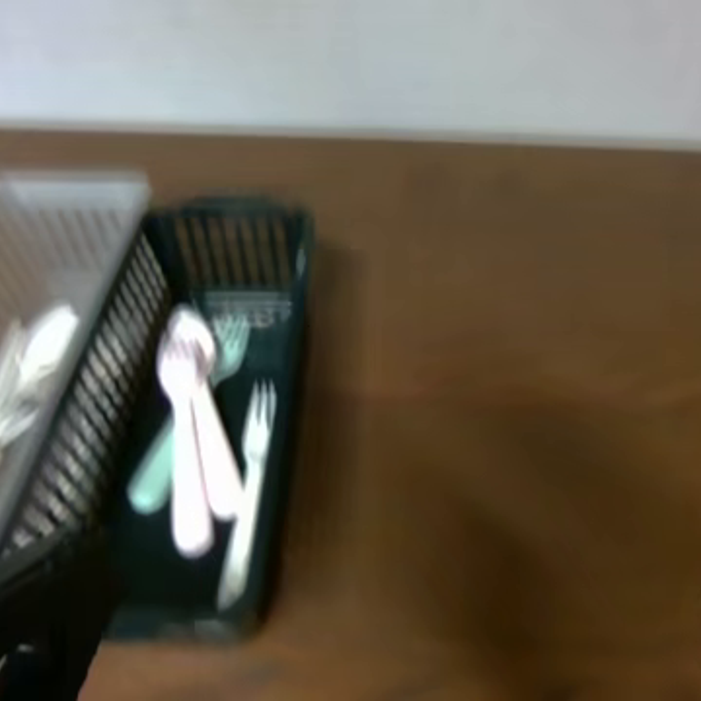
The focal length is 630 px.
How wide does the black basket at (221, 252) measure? It measures about 13 centimetres.
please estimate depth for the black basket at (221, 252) About 47 centimetres.
